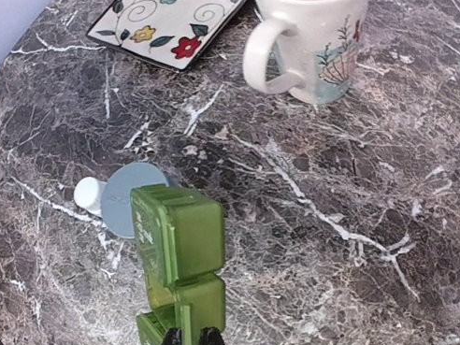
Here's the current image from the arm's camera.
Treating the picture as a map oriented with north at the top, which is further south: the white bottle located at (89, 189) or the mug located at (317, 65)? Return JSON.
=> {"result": "the white bottle"}
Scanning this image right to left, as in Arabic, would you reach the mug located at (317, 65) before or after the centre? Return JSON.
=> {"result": "before"}
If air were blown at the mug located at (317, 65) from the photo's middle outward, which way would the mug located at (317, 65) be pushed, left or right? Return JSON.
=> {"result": "right"}
